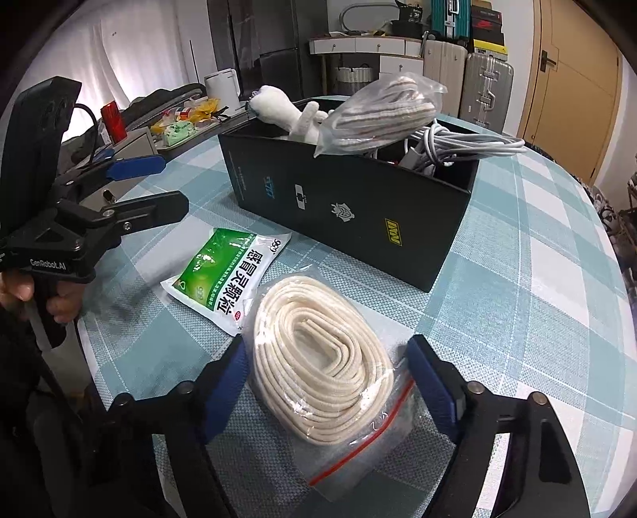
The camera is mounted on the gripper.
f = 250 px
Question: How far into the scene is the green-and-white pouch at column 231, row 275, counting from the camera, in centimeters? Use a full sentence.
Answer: From the viewpoint of this photo, the green-and-white pouch at column 231, row 275 is 14.6cm away.

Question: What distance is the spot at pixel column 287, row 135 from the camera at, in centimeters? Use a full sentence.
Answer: The spot at pixel column 287, row 135 lies at roughly 18.4cm from the camera.

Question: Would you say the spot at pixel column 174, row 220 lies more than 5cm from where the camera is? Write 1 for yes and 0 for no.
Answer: 1

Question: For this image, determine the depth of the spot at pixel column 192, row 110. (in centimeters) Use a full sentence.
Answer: The estimated depth of the spot at pixel column 192, row 110 from the camera is 73.0cm.

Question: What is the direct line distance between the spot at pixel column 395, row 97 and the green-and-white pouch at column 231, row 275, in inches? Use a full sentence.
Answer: The green-and-white pouch at column 231, row 275 lies at a distance from the spot at pixel column 395, row 97 of about 5.4in.

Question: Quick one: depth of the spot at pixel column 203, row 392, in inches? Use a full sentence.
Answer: The spot at pixel column 203, row 392 is at a depth of 2.7in.

